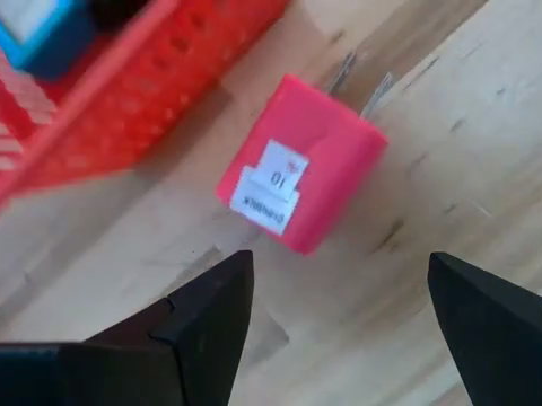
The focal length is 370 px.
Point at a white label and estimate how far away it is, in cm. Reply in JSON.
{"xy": [269, 210], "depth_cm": 9.0}
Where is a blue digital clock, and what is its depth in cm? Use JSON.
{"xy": [43, 29], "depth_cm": 12.1}
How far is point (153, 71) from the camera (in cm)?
8.9
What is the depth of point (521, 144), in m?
0.112
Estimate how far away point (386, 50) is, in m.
0.117
